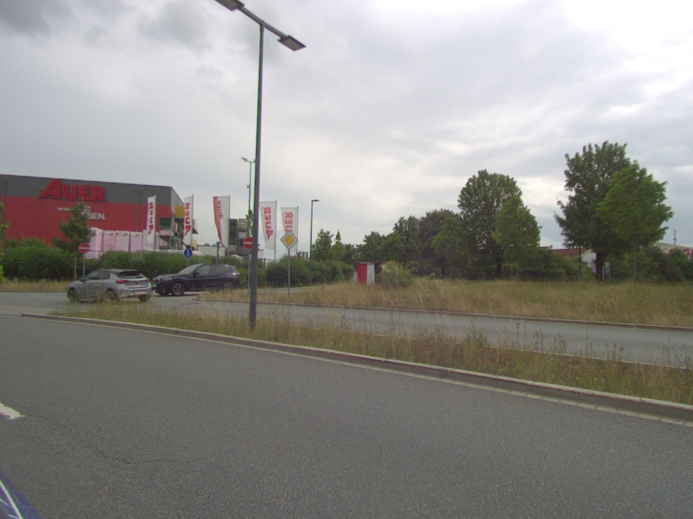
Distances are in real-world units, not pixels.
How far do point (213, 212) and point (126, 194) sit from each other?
2546 centimetres

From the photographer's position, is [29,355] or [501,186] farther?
[501,186]

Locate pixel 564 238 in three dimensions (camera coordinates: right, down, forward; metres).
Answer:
(19.86, -1.90, 40.52)

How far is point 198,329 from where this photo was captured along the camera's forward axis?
1048 cm

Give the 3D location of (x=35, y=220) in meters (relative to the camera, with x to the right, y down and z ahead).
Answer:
(-35.77, -4.34, 53.77)

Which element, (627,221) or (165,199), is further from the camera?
(165,199)

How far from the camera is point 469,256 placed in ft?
174

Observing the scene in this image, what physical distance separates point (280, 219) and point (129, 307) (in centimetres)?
2829

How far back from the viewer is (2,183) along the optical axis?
53258mm

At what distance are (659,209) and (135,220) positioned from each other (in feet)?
175

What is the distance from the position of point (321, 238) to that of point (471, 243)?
17.5 meters

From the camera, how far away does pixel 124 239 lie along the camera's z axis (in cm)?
5350

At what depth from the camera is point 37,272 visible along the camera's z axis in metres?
37.0

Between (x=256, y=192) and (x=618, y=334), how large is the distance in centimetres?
837

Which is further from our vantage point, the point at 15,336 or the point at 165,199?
the point at 165,199

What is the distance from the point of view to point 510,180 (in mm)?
52465

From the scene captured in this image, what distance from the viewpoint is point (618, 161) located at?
34.9 m

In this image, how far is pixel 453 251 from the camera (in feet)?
160

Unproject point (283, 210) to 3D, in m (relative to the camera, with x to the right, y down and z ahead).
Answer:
(-5.64, -4.40, 41.62)

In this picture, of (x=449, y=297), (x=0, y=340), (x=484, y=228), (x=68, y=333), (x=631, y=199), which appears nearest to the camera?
(x=0, y=340)

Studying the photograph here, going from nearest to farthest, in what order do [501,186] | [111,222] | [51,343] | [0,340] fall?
1. [51,343]
2. [0,340]
3. [501,186]
4. [111,222]

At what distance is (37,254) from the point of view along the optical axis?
1477 inches

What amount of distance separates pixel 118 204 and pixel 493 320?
178 feet
